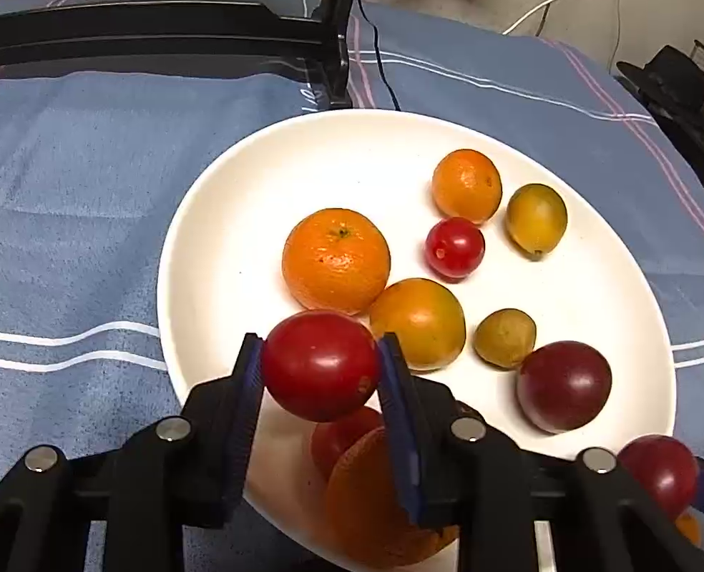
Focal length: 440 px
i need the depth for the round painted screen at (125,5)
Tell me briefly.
It's 23.2 cm away.
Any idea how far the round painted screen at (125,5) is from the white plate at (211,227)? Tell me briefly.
20.2 cm or so.
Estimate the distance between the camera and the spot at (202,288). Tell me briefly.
Looks like 16.8 cm.
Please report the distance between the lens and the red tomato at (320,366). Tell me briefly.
The depth is 10.5 cm.
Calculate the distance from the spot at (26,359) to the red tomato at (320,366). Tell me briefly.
They're about 13.5 cm apart.
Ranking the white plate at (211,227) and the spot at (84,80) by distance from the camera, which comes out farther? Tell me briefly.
The spot at (84,80) sits farther back.
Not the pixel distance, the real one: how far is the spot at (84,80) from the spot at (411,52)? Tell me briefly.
About 31.1 cm, straight-line.
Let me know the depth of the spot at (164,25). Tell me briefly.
Approximately 25.1 cm.
